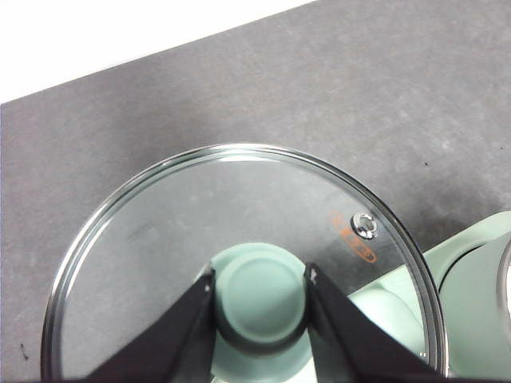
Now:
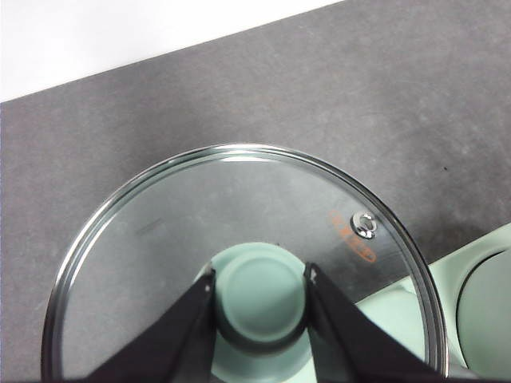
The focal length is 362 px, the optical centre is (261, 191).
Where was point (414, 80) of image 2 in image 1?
[394, 77]
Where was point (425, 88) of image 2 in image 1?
[405, 83]
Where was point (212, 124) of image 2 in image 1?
[192, 127]
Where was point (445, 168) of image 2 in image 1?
[425, 164]
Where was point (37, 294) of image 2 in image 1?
[17, 305]
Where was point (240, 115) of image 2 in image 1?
[220, 116]
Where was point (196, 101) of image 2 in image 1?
[174, 104]
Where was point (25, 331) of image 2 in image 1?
[6, 342]
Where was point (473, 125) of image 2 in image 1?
[454, 119]
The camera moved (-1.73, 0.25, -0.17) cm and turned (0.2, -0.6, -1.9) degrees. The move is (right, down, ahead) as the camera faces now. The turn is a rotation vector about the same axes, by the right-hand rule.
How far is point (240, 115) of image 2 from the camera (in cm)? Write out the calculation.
Same point in image 1: (220, 116)
Lens distortion: small
Corrected for the turn = (220, 116) rotated by (-0.2, 0.6, 1.9) degrees = (226, 116)
Shift in x = 226 - 240 = -14 px
Pixels from centre = 226 - 261 = -35 px
Depth = (focal length · move right - pixels from centre · move ahead) / shift = (362 · (-1.73) - (-35) · (-0.17)) / (-14) = (-626.26 - 5.95) / (-14) = -632.21 / (-14) = 45.2 cm
